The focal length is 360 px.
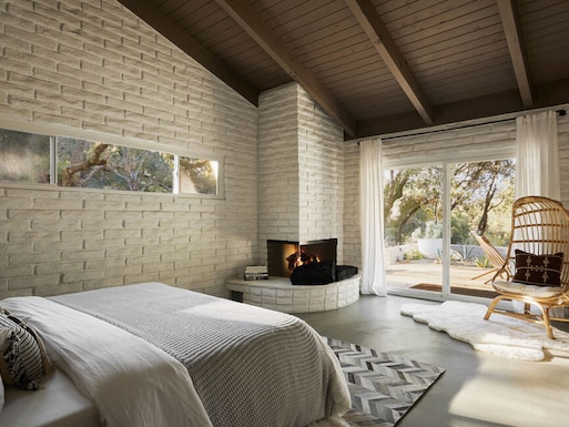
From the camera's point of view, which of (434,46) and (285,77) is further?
(285,77)

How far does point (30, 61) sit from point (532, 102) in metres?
4.84

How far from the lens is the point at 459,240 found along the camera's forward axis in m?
4.53

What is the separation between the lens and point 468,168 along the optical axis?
4491 millimetres

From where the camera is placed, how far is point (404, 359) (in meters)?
2.71

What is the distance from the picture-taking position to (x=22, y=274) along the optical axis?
301 cm

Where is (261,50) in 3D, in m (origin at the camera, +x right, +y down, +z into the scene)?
(-0.26, -1.87, 4.15)

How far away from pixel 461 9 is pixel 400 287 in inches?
133

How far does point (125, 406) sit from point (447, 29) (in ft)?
12.5

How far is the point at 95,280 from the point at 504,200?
4525 mm

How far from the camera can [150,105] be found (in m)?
3.81

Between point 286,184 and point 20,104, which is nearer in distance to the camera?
point 20,104

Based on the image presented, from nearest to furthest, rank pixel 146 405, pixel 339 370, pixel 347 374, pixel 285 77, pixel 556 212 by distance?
pixel 146 405, pixel 339 370, pixel 347 374, pixel 556 212, pixel 285 77

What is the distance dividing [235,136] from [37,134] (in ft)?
6.97

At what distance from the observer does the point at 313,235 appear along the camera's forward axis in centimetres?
466

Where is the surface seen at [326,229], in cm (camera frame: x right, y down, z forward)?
(58, 21, 492)

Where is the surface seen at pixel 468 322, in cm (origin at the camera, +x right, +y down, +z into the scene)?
(179, 106, 348)

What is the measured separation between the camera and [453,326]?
3.35 meters

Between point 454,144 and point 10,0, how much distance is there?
463cm

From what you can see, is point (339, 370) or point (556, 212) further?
point (556, 212)

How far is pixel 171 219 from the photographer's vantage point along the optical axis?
398 cm

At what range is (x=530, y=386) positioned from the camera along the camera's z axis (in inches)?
89.0

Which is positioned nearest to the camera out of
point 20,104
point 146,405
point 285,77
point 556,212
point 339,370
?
point 146,405
